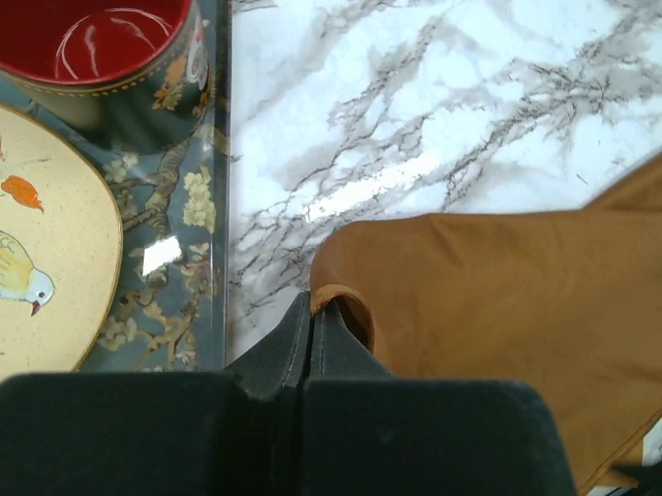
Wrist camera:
Q1. The point at column 420, row 333 is how far from the point at column 435, row 272 in millimetres? Leave out the unit.
A1. 49

Q2. distance from camera to the point at column 357, row 29 in millimetres? Leave out the unit.
A2. 315

Q3. In three-dimensional space, how far apart are the point at column 369, row 382 and the point at column 29, row 133 in millimetres? Leave out the unit.
A3. 295

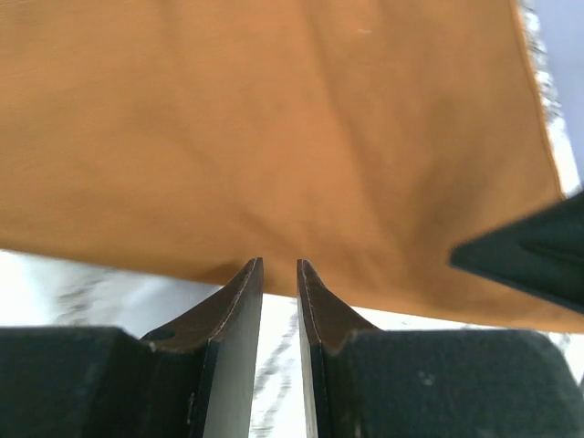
Q4. The point at column 223, row 170 is how far from the point at column 442, row 28 in millimetres? Leave out the unit.
A4. 199

Q5. distance from camera to the point at column 223, row 170 in millimetres? Leave out the unit.
A5. 169

Q6. In three-dimensional space, how far apart are the point at column 24, row 201 and the point at column 153, row 87 in millimetres? Leave out the unit.
A6. 67

